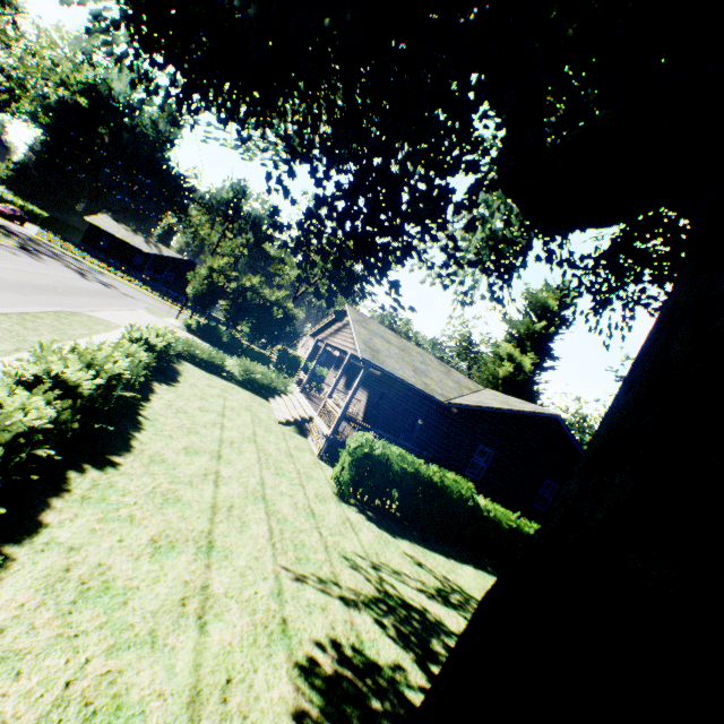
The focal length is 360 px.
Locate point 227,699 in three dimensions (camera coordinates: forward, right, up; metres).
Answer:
(4.12, -1.53, -3.84)

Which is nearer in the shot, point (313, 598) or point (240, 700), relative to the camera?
point (240, 700)

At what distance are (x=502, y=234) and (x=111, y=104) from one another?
93.0m

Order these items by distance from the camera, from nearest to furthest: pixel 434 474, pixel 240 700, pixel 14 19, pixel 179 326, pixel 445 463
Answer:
pixel 240 700
pixel 434 474
pixel 445 463
pixel 179 326
pixel 14 19

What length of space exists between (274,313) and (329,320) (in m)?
14.0

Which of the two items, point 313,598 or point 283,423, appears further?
point 283,423

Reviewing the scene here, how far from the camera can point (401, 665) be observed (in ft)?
19.8

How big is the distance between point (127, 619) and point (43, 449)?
303cm

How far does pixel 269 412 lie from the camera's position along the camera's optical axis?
18.1 metres

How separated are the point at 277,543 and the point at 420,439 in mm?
11383

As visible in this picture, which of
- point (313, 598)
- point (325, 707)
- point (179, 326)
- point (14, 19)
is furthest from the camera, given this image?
point (14, 19)

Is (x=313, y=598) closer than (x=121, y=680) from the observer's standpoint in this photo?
No

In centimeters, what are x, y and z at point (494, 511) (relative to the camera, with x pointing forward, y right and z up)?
(1363, 501, -564)

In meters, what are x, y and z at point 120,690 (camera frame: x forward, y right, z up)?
(3.68, -2.45, -3.34)

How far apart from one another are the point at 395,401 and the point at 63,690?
19.0 metres

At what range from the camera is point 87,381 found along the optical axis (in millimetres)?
7441

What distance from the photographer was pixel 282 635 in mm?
5379

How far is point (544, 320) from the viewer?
31766 millimetres

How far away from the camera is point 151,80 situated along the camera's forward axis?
4.62 m

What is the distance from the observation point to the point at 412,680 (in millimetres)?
5848

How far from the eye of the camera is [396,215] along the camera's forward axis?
6.51 metres

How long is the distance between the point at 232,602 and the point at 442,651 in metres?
4.28

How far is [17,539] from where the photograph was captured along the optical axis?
15.4ft
